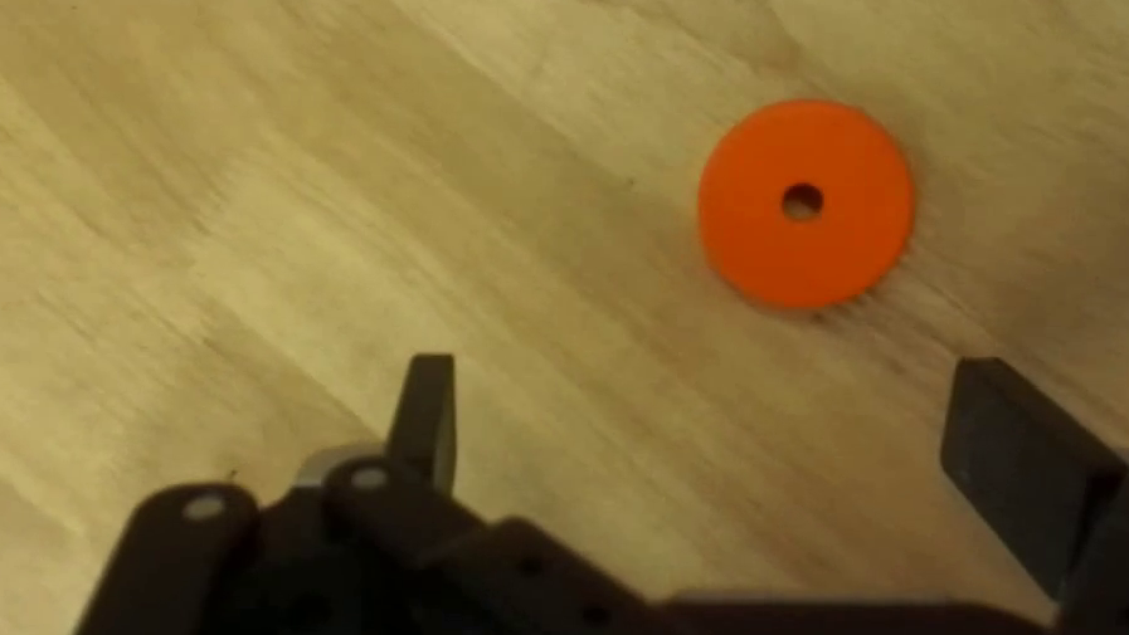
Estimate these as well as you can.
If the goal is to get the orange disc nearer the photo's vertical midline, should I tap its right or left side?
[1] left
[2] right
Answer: [2]
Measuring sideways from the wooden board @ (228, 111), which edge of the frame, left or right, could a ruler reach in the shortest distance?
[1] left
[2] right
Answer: [1]
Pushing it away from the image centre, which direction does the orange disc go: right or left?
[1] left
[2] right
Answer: [2]
